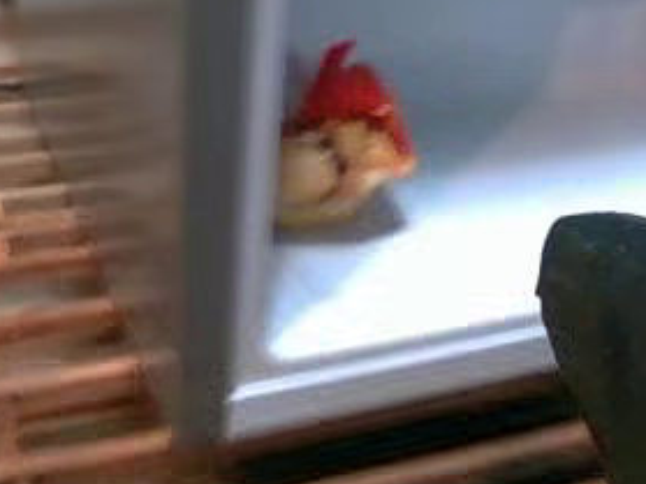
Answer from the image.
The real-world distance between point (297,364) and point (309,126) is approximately 11.3 cm.
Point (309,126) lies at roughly 44.1 cm from the camera.
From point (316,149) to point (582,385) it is 33.2 cm.
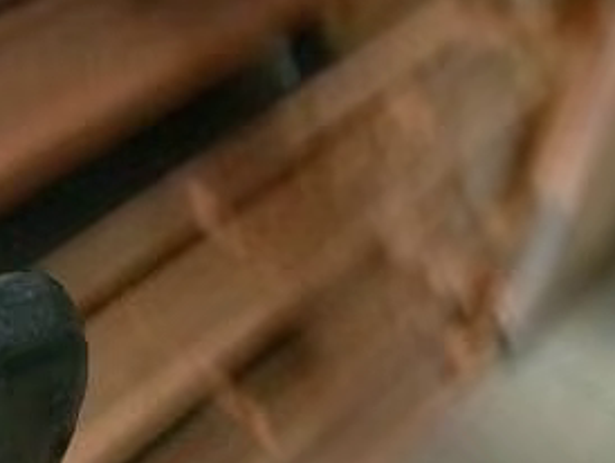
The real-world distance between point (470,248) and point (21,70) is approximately 55.3 cm.
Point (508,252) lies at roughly 84.9 cm from the camera.
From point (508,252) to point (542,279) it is 4.2 cm.
